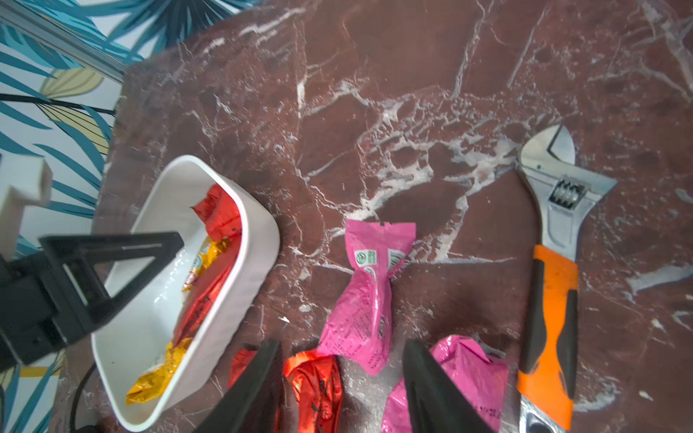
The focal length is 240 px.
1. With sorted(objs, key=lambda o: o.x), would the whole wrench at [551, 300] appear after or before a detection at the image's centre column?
after
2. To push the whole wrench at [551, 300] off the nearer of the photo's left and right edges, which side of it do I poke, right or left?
left
